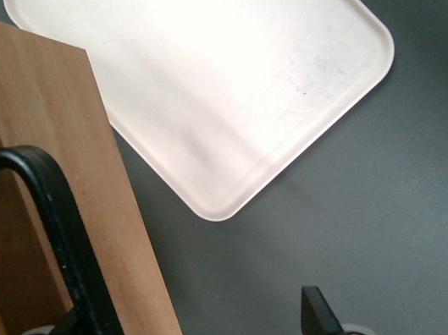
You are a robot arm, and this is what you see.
From the wrist camera view, how far is the tray at (223, 74) from the fingertips in cm? Number only. -> 25.6
